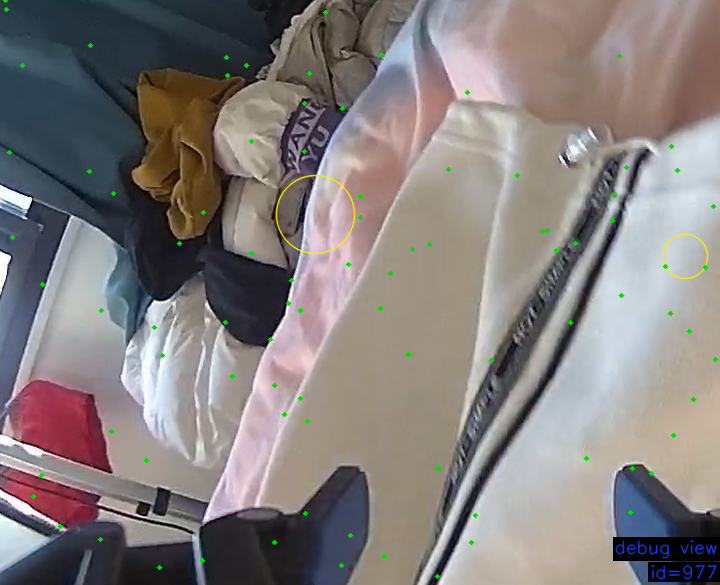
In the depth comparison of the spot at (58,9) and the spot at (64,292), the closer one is the spot at (58,9).
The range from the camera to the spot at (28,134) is 1.3m.
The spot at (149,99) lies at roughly 1.1m from the camera.
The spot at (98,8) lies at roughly 1.3m from the camera.
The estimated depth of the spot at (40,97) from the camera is 1.3m.
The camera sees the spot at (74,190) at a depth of 1.3m.
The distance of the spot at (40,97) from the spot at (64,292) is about 0.4m.
